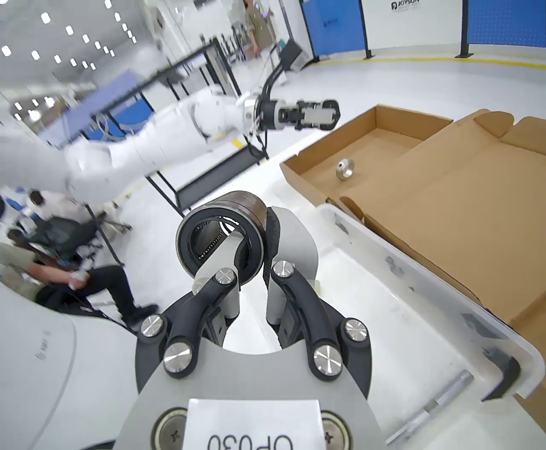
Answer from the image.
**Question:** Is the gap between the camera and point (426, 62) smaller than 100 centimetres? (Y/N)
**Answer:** N

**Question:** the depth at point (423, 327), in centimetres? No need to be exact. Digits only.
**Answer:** 26

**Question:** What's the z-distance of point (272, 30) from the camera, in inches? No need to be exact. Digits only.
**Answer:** 137

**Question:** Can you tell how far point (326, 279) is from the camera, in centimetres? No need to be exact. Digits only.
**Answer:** 36

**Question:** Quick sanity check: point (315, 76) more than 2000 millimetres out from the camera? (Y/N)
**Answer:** Y

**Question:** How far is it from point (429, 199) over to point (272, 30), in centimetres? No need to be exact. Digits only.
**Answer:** 460

